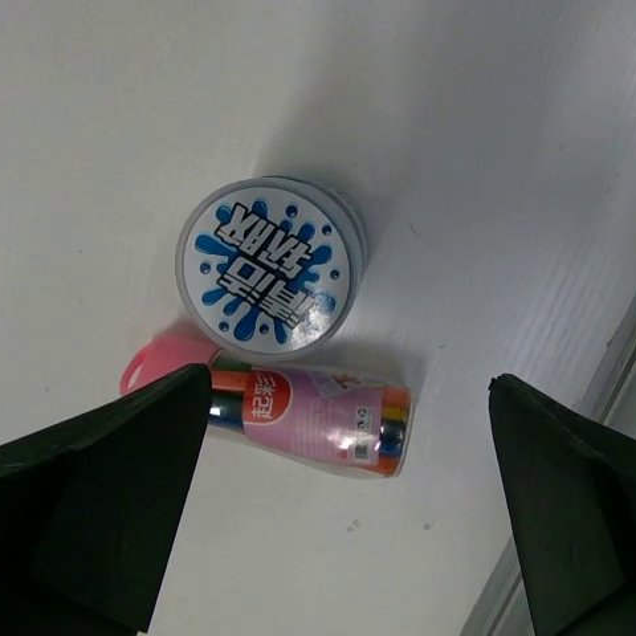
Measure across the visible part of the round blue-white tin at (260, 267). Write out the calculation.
Physical span ≈ 6.5 cm
Opposite edges: (176, 251), (358, 287)
Apparent span = √((358 − 176)² + (287 − 251)²) = 186 px
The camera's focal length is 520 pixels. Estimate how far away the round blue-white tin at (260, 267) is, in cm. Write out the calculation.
Depth = focal length × physical span ÷ apparent span = 520 × 6.5 ÷ 186 = 18.2 cm
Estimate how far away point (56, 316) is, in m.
0.26
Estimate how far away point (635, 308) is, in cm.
24.4
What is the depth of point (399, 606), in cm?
29.9
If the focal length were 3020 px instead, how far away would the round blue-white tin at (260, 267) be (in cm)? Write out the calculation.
Depth = focal length × physical span ÷ apparent span = 3020 × 6.5 ÷ 186 = 105.5 cm
